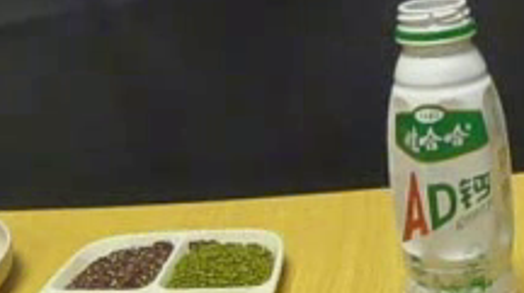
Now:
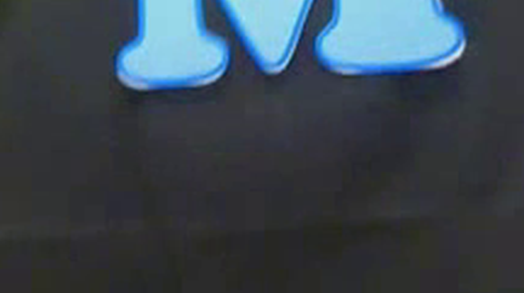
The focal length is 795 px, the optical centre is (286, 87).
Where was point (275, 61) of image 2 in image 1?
out of view
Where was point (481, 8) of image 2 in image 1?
out of view
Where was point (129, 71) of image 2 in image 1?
out of view
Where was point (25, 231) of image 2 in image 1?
out of view
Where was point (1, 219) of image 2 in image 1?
out of view
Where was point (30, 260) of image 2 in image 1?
out of view
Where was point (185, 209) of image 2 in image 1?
out of view
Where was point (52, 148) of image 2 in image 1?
out of view
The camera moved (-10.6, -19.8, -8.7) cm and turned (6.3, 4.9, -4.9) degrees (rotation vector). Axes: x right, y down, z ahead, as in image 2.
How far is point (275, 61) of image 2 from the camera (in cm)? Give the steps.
Match in image 1: out of view, so can't triangulate
Depth ≈ 79.6 cm
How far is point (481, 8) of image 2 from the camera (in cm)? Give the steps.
Match in image 1: out of view, so can't triangulate
Depth ≈ 78.8 cm
